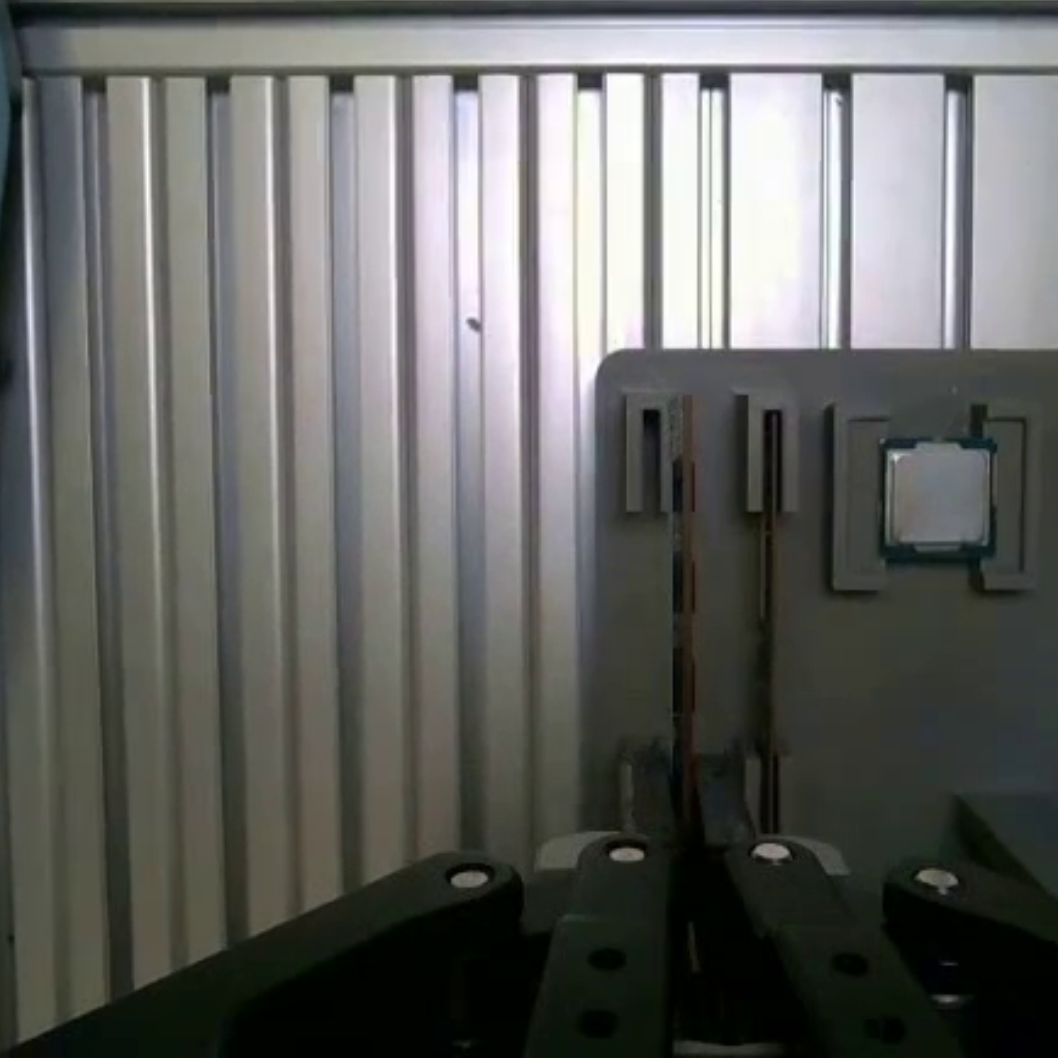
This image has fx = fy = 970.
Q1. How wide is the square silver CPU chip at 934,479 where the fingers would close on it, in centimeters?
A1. About 3.2 cm

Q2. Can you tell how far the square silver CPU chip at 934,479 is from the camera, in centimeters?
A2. About 29.2 cm

